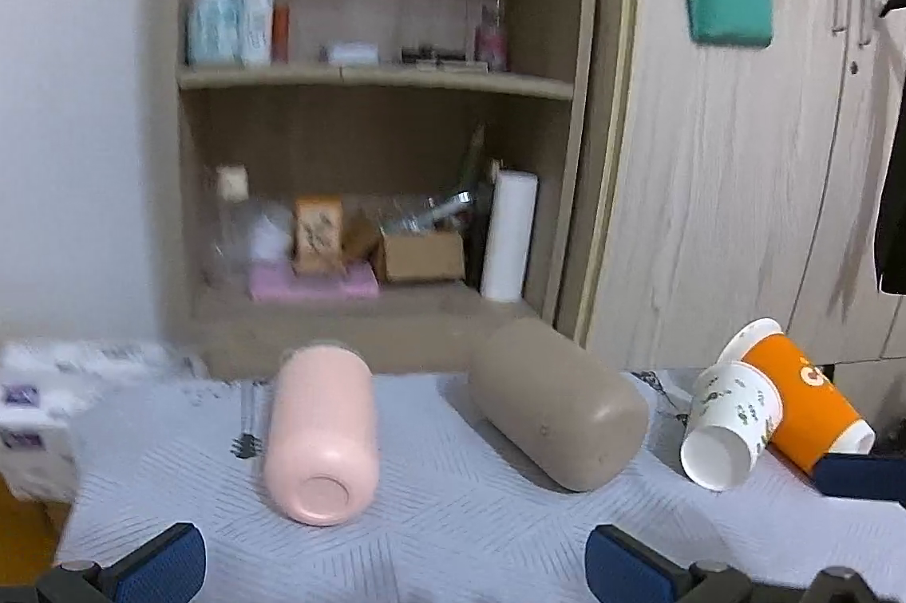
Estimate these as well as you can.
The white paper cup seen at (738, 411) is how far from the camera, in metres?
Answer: About 0.352 m
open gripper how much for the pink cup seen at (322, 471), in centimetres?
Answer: About 5.7 cm
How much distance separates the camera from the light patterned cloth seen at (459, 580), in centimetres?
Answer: About 29.7 cm
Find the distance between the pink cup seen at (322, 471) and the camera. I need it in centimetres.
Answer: About 29.7 cm
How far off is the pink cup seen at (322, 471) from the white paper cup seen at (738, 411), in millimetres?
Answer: About 275 mm
